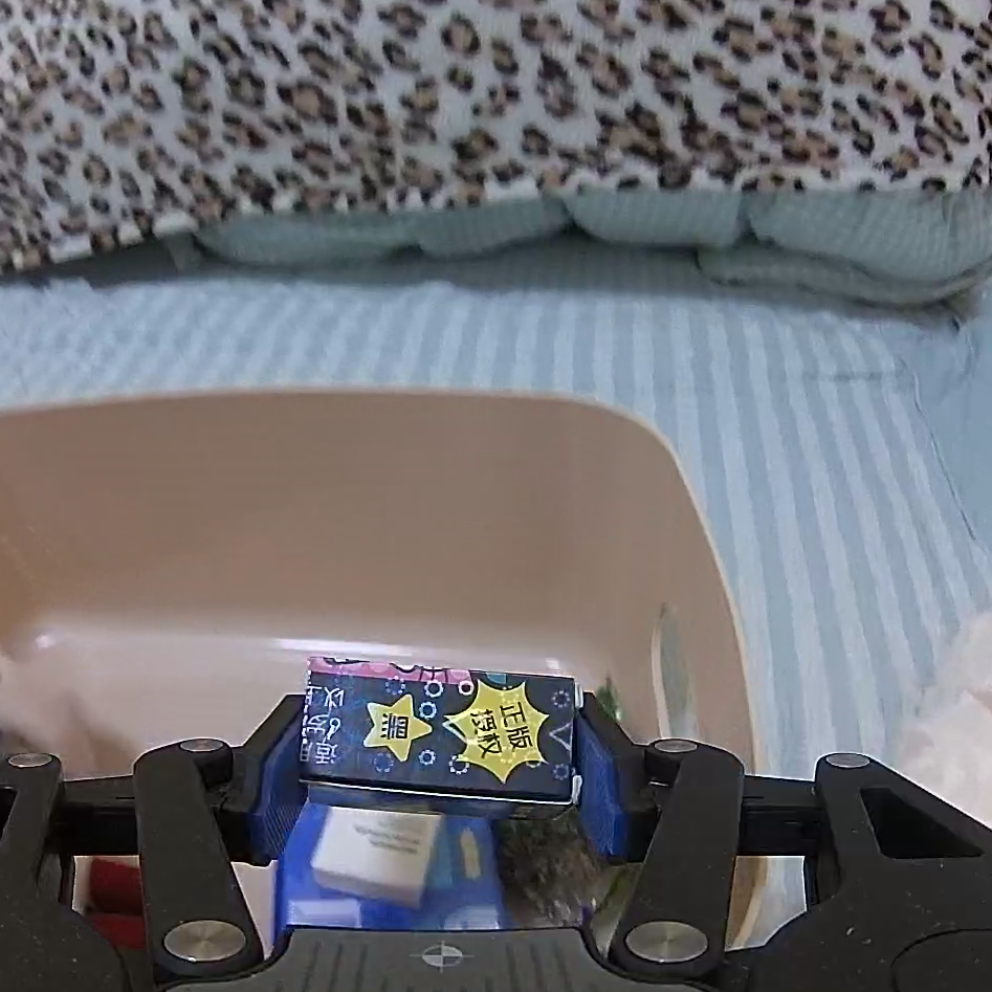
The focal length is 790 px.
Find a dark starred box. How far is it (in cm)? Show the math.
Pixel: (441, 729)
Opposite edges: (435, 794), (447, 669)
Apparent size = √((447 − 435)² + (794 − 669)²) = 126 px
True size ≈ 2.0 cm
Distance = focal length × true size / apparent size = 790 × 2.0 / 126 = 12.5 cm
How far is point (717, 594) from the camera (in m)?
0.182
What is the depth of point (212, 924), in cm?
6.0
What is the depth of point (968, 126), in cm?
38.5
